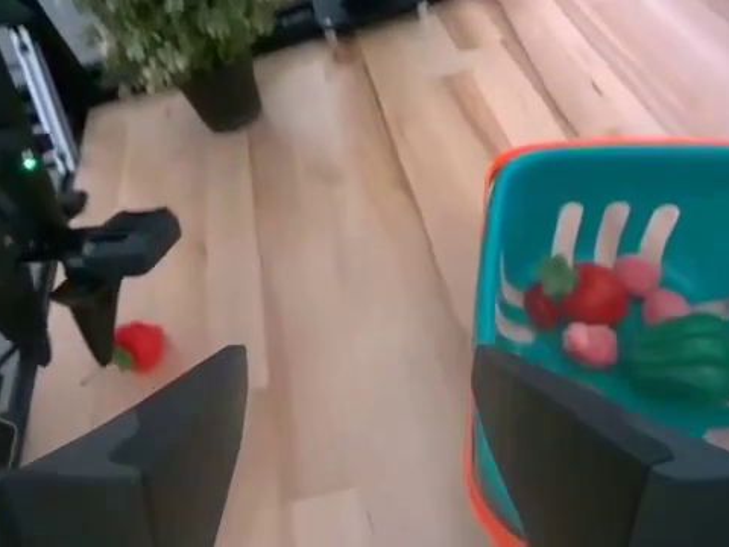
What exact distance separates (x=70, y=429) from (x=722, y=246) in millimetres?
450

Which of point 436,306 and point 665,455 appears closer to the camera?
point 665,455

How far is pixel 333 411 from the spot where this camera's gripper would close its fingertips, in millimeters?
230

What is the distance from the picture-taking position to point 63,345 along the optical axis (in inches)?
15.29

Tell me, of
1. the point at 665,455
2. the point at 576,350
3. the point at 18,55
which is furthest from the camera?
the point at 18,55

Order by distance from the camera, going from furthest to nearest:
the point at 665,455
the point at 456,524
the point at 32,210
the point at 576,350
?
1. the point at 576,350
2. the point at 456,524
3. the point at 32,210
4. the point at 665,455

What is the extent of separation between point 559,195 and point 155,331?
0.298 m

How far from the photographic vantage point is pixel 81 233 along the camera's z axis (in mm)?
252

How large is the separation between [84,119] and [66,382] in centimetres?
34.9

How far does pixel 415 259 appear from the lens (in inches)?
15.07

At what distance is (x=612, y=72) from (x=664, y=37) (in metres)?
0.065

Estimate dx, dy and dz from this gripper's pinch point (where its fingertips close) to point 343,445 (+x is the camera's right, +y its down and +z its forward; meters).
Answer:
(-0.014, 0.091, 0.203)

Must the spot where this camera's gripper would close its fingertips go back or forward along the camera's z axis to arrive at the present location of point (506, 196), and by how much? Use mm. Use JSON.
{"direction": "forward", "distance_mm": 177}

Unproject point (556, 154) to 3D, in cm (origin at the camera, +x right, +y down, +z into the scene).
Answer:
(11.2, -7.0, 29.9)

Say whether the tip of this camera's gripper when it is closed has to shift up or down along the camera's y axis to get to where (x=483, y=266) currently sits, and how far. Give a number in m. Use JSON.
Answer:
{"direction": "up", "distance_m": 0.023}

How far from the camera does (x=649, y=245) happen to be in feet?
1.136

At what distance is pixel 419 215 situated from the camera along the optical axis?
40.6cm

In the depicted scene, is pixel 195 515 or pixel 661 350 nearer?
pixel 195 515

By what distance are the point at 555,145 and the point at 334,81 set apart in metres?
0.293

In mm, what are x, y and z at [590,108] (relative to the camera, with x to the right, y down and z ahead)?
(193, -142, 442)

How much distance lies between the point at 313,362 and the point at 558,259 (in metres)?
0.173

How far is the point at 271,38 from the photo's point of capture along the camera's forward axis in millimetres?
567

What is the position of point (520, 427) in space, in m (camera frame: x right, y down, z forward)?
(0.027, 0.027, 0.089)

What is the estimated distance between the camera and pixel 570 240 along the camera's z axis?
0.360 meters

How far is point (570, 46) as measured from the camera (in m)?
0.491

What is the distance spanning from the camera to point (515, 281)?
357mm
